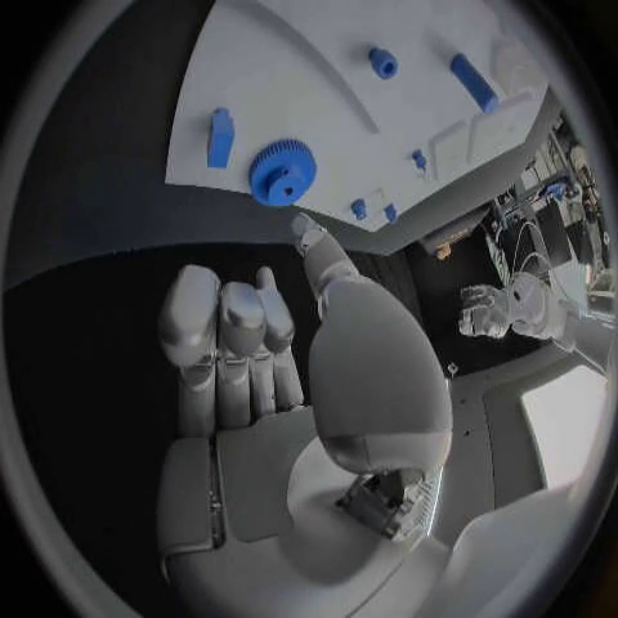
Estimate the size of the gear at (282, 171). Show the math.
Real size ≈ 4.6 cm
Endpoints: (282, 140), (282, 205)
Size in pixels = 205 - 140 = 65 px
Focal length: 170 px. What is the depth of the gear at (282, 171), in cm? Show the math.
Depth = focal length * real size / size in pixels = 170 * 4.6 / 65 = 12.0 cm
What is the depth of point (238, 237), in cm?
21.9
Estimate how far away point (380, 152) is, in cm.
14.6
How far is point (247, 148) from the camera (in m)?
0.11
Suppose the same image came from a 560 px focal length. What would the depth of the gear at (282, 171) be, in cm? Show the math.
Depth = focal length * real size / size in pixels = 560 * 4.6 / 65 = 39.6 cm
